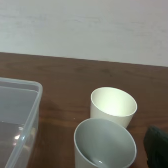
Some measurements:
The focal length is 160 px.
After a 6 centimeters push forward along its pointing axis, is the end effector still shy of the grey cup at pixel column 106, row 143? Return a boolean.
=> True
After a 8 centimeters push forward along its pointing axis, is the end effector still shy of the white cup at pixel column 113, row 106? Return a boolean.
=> True
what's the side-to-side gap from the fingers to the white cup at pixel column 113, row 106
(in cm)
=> Right 9.1 centimeters.
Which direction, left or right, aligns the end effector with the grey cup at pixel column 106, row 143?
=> Right.
